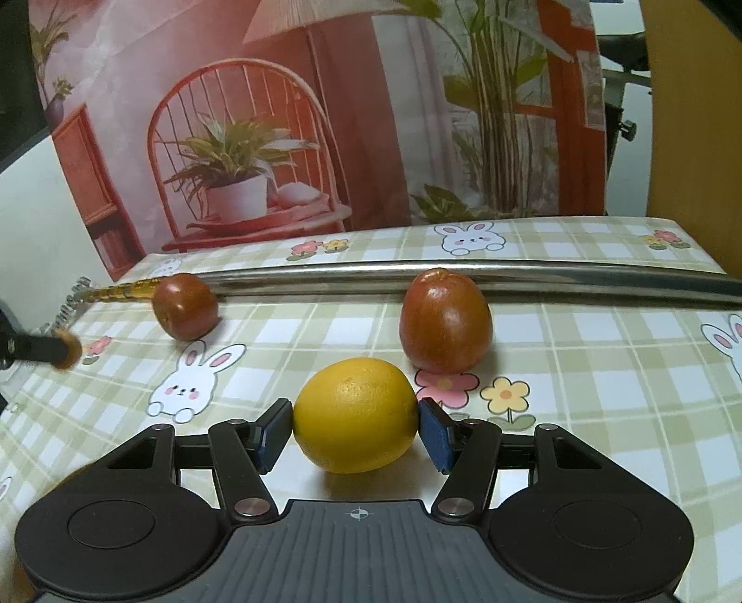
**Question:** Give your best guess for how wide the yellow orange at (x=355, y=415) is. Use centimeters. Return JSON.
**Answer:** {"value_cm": 5.0}

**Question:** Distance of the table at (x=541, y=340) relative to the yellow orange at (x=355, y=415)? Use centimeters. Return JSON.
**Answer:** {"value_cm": 19.4}

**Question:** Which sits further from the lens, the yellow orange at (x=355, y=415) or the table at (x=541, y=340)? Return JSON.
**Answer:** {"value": "table"}

